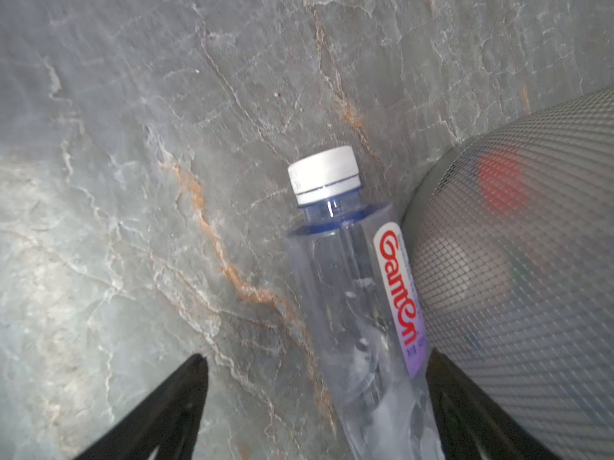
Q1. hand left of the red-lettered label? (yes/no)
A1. Yes

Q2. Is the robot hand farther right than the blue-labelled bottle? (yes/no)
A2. No

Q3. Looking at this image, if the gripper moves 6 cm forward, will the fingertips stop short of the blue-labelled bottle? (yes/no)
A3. No

